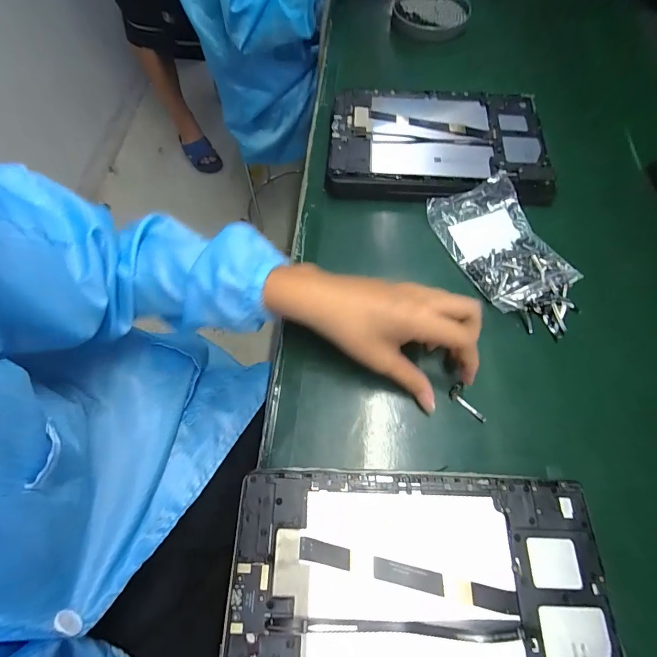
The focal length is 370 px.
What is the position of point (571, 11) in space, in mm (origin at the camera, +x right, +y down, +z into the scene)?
(458, -599, 706)

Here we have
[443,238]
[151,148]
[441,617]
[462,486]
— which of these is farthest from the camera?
[151,148]

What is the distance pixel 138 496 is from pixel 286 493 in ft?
0.595

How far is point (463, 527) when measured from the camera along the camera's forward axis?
261 mm

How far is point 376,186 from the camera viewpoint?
408 mm

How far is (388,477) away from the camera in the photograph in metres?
0.272

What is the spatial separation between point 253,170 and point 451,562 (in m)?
1.377

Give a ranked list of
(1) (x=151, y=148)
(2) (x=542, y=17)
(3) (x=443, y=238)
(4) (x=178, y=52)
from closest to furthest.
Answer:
(3) (x=443, y=238)
(2) (x=542, y=17)
(1) (x=151, y=148)
(4) (x=178, y=52)

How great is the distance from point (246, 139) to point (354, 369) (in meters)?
0.802

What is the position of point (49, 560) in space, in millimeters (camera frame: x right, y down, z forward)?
(-184, 153, 247)

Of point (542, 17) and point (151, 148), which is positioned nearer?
point (542, 17)

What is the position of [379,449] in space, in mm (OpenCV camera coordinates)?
(41, 98, 304)

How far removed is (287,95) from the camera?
0.787 m

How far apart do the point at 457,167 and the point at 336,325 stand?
0.249m

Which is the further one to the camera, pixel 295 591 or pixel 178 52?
pixel 178 52

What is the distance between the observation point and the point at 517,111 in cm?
45.1

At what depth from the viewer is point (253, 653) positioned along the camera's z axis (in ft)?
0.742

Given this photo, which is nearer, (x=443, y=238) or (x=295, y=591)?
(x=295, y=591)

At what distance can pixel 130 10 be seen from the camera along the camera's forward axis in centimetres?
108.8

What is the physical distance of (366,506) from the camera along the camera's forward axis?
0.865ft

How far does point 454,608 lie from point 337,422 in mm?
144

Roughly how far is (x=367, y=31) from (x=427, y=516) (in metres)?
0.760

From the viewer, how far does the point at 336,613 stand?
236 millimetres
